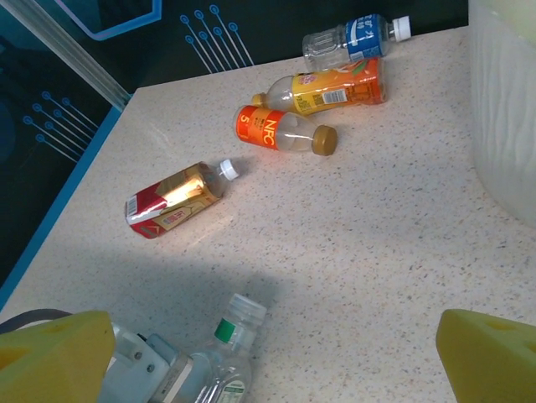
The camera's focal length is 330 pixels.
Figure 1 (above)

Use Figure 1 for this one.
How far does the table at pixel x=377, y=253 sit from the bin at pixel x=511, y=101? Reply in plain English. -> 7.8 inches
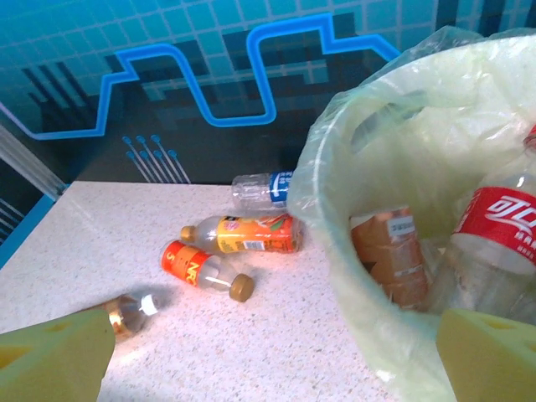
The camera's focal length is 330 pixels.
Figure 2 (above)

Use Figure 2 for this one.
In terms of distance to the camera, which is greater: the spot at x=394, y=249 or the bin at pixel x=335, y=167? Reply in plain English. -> The spot at x=394, y=249 is the more distant one.
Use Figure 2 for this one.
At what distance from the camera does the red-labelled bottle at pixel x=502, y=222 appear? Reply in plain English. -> It's 9.6 inches away.
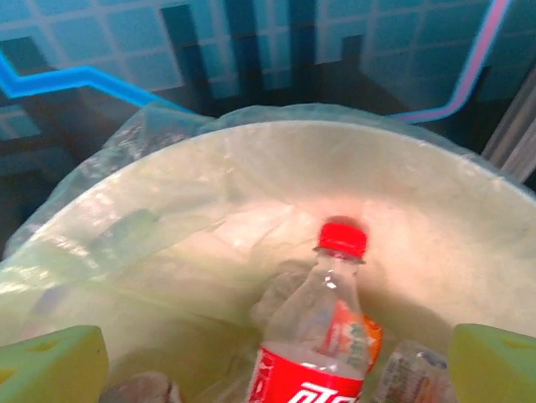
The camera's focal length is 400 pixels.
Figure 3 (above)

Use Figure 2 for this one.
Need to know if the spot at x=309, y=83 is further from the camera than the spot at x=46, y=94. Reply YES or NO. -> NO
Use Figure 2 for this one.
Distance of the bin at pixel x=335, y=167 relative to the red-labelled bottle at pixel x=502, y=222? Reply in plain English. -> Looks like 5.3 inches.
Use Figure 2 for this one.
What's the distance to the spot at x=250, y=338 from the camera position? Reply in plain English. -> Maybe 18.2 inches.
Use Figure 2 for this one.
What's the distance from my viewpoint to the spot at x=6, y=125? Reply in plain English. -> 28.8 inches, roughly.
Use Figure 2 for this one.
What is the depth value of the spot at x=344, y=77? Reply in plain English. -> Somewhere near 17.4 inches.
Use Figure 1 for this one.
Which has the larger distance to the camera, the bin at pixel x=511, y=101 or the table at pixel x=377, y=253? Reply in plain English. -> That's the table.
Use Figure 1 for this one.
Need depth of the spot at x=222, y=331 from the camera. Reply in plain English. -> I'd estimate 13.9 inches.
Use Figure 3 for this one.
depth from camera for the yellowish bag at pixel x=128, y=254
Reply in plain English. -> The yellowish bag at pixel x=128, y=254 sits about 8.2 inches away.
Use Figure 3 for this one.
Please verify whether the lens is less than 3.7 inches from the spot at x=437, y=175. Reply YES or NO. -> NO
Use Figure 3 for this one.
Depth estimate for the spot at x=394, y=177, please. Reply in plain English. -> I'd say 7.7 inches.
